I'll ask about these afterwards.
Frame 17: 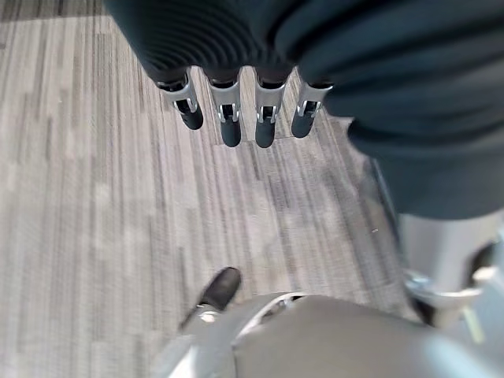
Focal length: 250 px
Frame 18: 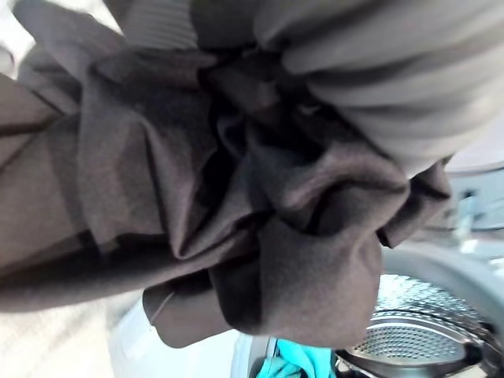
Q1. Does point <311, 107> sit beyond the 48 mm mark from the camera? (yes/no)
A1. yes

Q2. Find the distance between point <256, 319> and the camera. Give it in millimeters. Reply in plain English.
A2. In camera coordinates, point <256, 319> has a depth of 74 mm.

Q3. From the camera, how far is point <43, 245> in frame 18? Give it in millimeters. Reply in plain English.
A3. The distance from the camera to point <43, 245> in frame 18 is 75 mm.

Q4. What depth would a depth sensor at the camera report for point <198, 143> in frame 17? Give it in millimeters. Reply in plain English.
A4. Point <198, 143> in frame 17 is at a depth of 679 mm.

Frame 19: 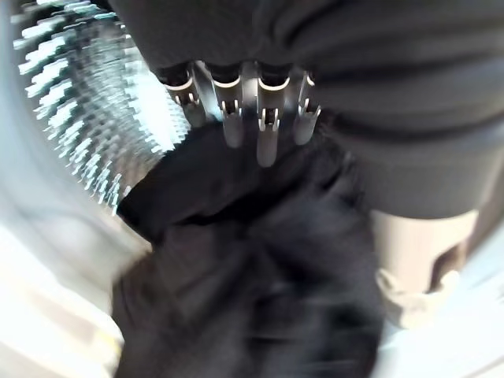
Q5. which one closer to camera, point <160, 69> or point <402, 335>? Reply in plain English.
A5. In the depth comparison of point <160, 69> and point <402, 335>, the closer one is point <160, 69>.

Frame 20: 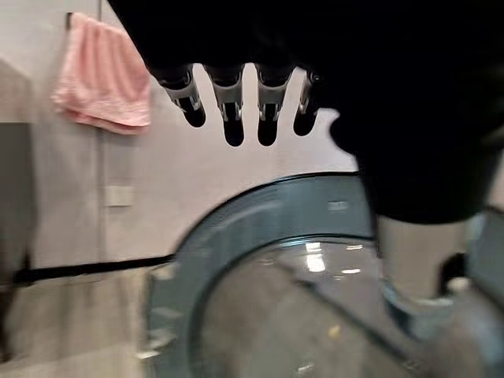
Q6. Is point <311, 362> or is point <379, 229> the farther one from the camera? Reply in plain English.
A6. Looking at point <311, 362> and point <379, 229>, the one further back is point <311, 362>.

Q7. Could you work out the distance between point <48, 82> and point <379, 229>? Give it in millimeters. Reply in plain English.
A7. Taking depth into account, point <48, 82> and point <379, 229> are 981 mm apart.

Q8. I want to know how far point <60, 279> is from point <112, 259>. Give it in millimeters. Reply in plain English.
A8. The distance separating point <60, 279> and point <112, 259> is roughly 163 mm.

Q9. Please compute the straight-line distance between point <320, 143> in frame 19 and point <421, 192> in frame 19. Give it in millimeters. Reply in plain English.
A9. Taking depth into account, point <320, 143> in frame 19 and point <421, 192> in frame 19 are 111 mm apart.

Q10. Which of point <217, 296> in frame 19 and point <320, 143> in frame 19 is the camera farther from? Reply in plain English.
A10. For point <217, 296> in frame 19 versus point <320, 143> in frame 19, the deeper object is point <320, 143> in frame 19.

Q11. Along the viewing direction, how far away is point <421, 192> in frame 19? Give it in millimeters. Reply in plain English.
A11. Point <421, 192> in frame 19 has a depth from the camera of 65 mm.

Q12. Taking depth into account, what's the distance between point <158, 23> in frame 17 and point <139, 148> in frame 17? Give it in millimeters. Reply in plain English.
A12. As the crow flies, point <158, 23> in frame 17 to point <139, 148> in frame 17 is 657 mm.

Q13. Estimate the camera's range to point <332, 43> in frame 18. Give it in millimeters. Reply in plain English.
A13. From the lens, point <332, 43> in frame 18 is about 49 mm away.

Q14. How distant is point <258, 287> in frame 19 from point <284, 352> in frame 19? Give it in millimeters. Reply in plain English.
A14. The direct distance between point <284, 352> in frame 19 and point <258, 287> in frame 19 works out to 40 mm.

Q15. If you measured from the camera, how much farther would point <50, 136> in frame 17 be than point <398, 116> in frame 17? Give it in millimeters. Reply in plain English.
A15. Point <50, 136> in frame 17 is farther from the camera than point <398, 116> in frame 17 by 558 mm.

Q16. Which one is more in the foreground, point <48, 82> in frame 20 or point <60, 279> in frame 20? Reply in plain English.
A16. Of point <48, 82> in frame 20 and point <60, 279> in frame 20, the shallower in depth is point <48, 82> in frame 20.

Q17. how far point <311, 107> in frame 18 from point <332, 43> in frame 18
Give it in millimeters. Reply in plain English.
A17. The estimated distance from point <332, 43> in frame 18 to point <311, 107> in frame 18 is 16 mm.

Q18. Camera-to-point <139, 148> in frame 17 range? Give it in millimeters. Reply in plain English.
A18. The estimated depth of point <139, 148> in frame 17 from the camera is 653 mm.

